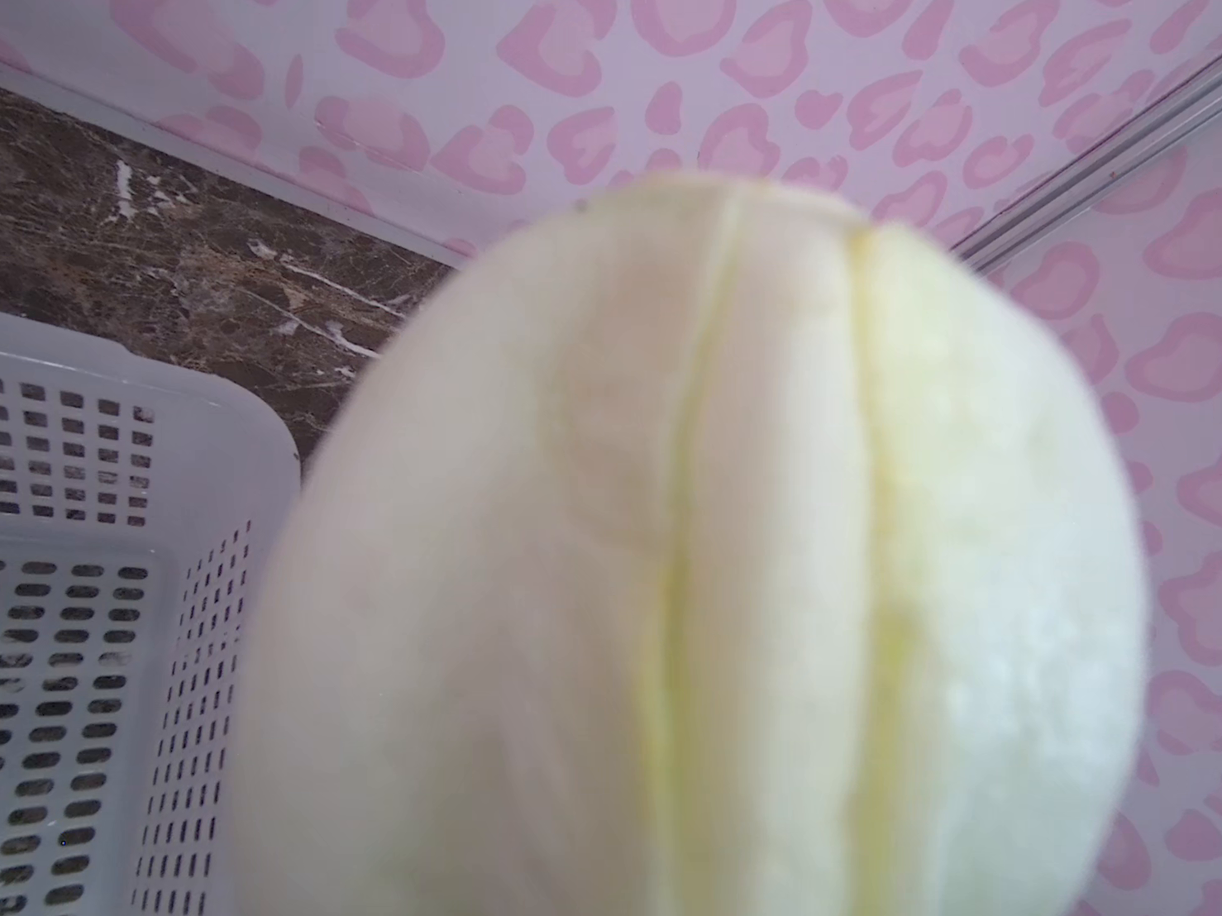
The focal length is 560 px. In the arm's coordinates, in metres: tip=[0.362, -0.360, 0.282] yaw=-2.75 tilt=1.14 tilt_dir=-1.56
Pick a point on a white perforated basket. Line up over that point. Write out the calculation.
White perforated basket: pixel (81, 480)
Spot straight below the gripper: (282, 844)
Gap right in the picture ~ -0.121 m
Gap up in the picture ~ 0.126 m
Picture right, in the arm's axes = (cos(yaw), sin(yaw)) = (cos(-2.75), sin(-2.75)) = (-0.924, -0.382)
Picture up, in the arm's axes = (-sin(yaw), cos(yaw)) = (0.382, -0.924)
Move = gap right * picture right + gap up * picture up = -0.121 * (-0.924, -0.382) + 0.126 * (0.382, -0.924) = (0.160, -0.070) m
Goal = tip + move = (0.362, -0.360) + (0.160, -0.070) = (0.522, -0.430) m
Distance to move = sqrt(0.160**2 + (-0.070)**2) = 0.175 m
Lined up to begin with (within 0.02 m)? 0.175 >= 0.02, so no
